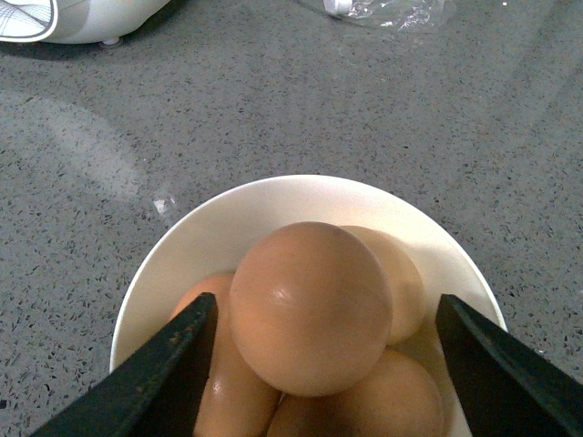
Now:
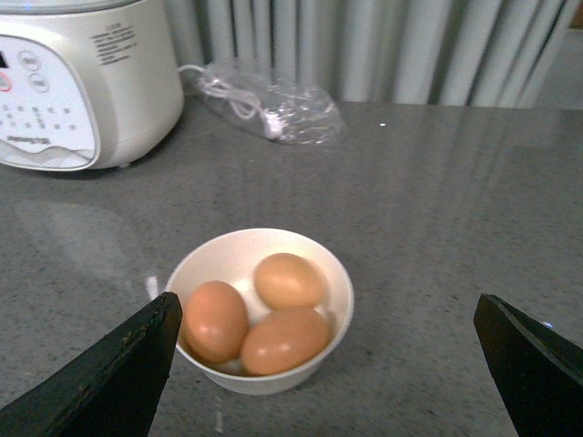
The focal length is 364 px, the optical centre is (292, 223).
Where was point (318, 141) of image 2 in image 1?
[405, 23]
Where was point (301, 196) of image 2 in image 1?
[377, 111]
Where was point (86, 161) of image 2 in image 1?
[40, 27]
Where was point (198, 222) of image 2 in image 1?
[212, 143]
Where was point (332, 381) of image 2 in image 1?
out of view
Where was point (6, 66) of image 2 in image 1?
out of view
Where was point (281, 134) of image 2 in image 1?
[350, 7]
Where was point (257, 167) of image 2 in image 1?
[309, 59]
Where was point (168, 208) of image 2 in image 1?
[169, 116]
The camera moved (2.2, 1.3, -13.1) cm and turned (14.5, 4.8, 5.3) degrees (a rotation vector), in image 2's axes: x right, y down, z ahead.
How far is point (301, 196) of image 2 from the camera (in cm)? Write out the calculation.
In image 1: (377, 111)
Lens distortion: small
Without the rotation = (377, 111) rotated by (-14.5, -4.8, -5.3) degrees = (336, 202)
Shift in x = 336 - 301 = 35 px
Pixels from centre = 336 - 292 = 44 px
Depth = (focal length × move right - pixels from centre × move ahead) / shift = (364 × 2.2 - 44 × (-13.1)) / 35 = (800.8 - (-576.4)) / 35 = 1377.2 / 35 = 39.3 cm
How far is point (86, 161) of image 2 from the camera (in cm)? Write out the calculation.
In image 1: (40, 27)
Lens distortion: small
Without the rotation = (40, 27) rotated by (-14.5, -4.8, -5.3) degrees = (5, 149)
Shift in x = 5 - 86 = -81 px
Pixels from centre = 5 - 292 = -287 px
Depth = (focal length × move right - pixels from centre × move ahead) / shift = (364 × 2.2 - (-287) × (-13.1)) / (-81) = (800.8 - 3759.7) / (-81) = -2958.9 / (-81) = 36.5 cm
